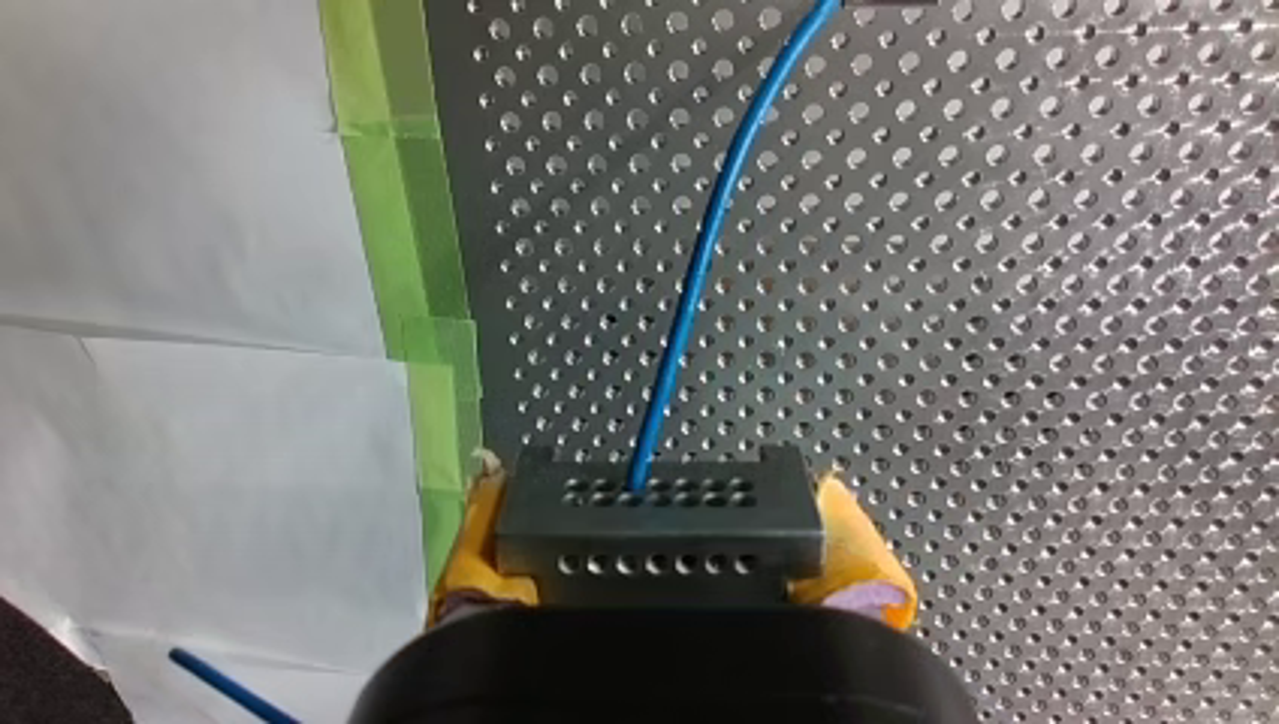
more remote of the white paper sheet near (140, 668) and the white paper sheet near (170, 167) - The white paper sheet near (140, 668)
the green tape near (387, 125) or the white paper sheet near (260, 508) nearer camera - The green tape
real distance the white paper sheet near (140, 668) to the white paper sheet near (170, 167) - 39.7 cm
